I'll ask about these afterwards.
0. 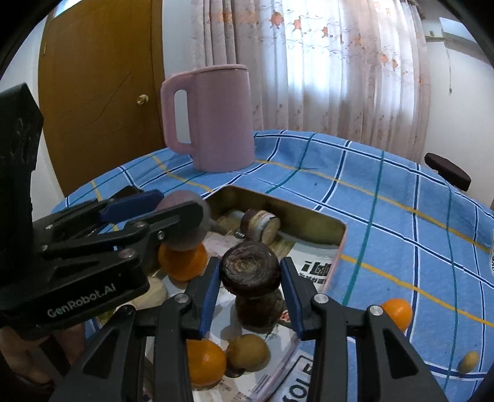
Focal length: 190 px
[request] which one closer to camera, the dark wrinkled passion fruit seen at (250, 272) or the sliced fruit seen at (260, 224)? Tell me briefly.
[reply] Should be the dark wrinkled passion fruit.
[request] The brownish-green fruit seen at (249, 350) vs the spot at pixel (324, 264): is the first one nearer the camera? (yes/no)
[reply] yes
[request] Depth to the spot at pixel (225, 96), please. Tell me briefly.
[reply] That's 293 mm.
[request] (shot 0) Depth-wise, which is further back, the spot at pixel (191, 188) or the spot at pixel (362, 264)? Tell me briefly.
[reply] It's the spot at pixel (191, 188).
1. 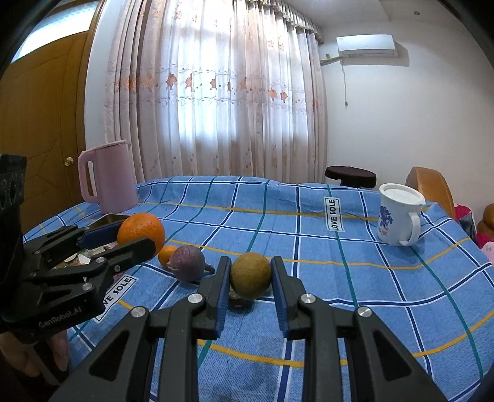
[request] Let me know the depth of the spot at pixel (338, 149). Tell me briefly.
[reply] It's 2243 mm away.
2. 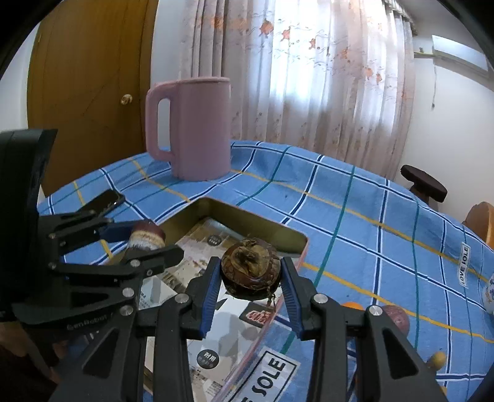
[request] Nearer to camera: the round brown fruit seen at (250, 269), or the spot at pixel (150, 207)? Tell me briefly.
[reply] The round brown fruit seen at (250, 269) is in front.
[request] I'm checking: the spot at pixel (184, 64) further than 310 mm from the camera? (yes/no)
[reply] yes
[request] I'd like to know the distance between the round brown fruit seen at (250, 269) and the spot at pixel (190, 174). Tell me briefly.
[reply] I get 317 mm.
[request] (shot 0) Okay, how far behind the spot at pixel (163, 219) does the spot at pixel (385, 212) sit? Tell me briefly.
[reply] 132 mm behind.
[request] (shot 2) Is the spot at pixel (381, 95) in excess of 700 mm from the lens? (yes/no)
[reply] yes
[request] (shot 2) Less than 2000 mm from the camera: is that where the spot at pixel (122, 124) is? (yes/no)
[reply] yes
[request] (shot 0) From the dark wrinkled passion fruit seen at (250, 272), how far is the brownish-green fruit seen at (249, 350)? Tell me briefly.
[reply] Somewhere around 53 mm.
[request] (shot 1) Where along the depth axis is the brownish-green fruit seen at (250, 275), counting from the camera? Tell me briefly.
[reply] Its depth is about 104 mm.
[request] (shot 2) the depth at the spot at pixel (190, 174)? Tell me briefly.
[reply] 375 mm.
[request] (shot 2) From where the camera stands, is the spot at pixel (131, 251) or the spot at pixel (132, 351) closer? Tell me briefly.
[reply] The spot at pixel (132, 351) is in front.
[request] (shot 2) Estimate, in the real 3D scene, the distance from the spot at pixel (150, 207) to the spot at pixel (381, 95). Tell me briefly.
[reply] Estimated: 1993 mm.
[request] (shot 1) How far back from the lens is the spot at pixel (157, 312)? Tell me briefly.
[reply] Maybe 70 mm.
